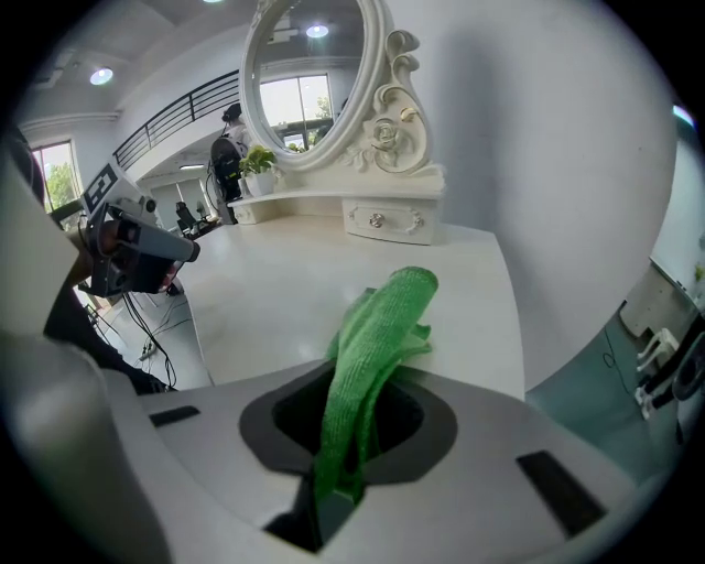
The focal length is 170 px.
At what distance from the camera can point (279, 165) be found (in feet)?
1.485

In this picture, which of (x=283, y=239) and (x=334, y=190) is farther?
(x=283, y=239)

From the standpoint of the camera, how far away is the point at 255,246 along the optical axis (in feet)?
1.154

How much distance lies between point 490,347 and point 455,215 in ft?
1.696

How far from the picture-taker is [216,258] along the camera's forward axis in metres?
0.332

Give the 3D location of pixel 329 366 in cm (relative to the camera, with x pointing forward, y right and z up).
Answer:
(8.7, -1.2, -5.0)

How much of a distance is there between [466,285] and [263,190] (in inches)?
22.39

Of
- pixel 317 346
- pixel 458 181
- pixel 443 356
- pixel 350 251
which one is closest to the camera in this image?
pixel 443 356

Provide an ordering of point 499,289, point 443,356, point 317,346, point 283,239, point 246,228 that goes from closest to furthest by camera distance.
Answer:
point 443,356, point 317,346, point 499,289, point 283,239, point 246,228

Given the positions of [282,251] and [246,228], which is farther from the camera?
[246,228]

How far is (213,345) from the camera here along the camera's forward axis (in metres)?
0.141

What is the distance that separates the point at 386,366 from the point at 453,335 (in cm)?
9.5

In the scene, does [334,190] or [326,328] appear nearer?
[326,328]

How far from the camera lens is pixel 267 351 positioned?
0.446 feet

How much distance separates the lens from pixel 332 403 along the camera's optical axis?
0.067m

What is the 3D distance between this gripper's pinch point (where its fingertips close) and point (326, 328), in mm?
50

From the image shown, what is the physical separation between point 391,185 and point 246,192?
1.714 feet

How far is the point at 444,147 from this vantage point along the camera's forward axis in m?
0.412

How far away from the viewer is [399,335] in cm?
7.0

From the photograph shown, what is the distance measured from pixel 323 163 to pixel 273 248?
262mm

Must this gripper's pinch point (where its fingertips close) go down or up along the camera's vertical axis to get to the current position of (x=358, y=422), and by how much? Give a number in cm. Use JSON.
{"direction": "down", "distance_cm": 2.0}

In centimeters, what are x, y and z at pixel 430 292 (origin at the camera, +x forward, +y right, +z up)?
(7.9, 3.9, -0.7)

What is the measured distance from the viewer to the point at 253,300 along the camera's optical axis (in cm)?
19.7

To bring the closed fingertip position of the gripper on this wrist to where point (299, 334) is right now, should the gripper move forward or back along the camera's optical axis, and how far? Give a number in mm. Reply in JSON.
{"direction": "forward", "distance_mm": 44}

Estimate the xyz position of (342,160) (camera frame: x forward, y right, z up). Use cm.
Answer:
(36.0, -2.5, 29.2)

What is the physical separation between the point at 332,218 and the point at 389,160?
21.1 centimetres

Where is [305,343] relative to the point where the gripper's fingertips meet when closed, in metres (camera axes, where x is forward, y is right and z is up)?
(0.035, -0.035, -0.006)
